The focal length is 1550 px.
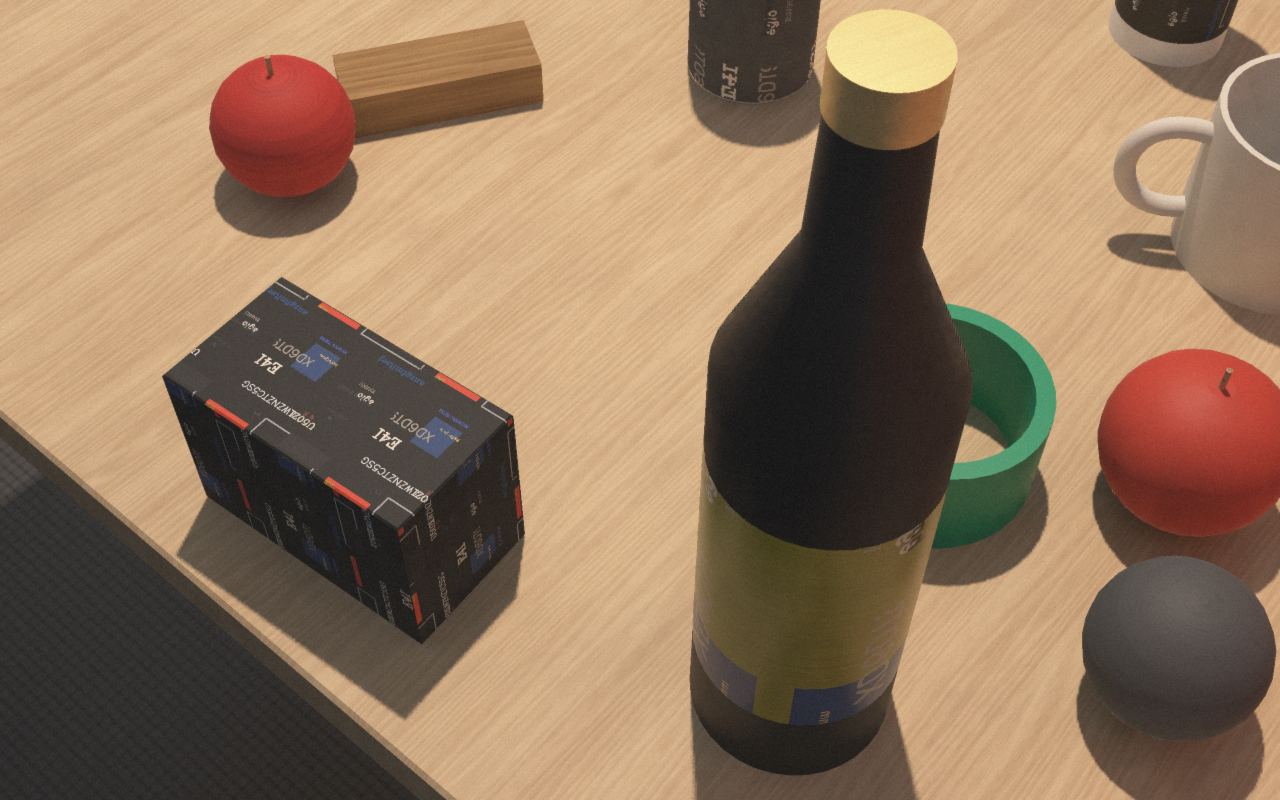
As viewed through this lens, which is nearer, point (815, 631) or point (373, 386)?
point (815, 631)

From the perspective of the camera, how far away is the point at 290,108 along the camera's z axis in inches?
27.90

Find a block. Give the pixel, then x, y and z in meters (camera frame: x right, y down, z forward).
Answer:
(441,78), at (-0.099, -0.161, 0.773)

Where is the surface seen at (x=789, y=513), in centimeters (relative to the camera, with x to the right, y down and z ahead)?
(4.3, 3.2, 44.0)

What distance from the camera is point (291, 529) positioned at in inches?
23.79

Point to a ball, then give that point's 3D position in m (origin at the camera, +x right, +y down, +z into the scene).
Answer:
[1178, 649], at (0.185, 0.086, 0.530)

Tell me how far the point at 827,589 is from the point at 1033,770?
0.156 m

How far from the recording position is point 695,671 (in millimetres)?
564

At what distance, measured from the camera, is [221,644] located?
1293 mm

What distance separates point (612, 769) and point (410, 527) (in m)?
0.117

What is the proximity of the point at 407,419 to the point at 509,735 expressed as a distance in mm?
124

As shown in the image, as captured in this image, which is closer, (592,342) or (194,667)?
(592,342)

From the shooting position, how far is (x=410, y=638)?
1.973 ft

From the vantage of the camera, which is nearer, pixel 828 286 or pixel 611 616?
pixel 828 286

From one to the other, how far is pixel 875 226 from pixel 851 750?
0.252m

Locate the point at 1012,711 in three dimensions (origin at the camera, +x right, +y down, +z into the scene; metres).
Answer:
(0.140, 0.117, 0.583)

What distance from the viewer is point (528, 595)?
614 mm

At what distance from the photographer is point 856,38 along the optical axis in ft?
1.173

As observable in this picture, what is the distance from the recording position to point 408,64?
0.780 m
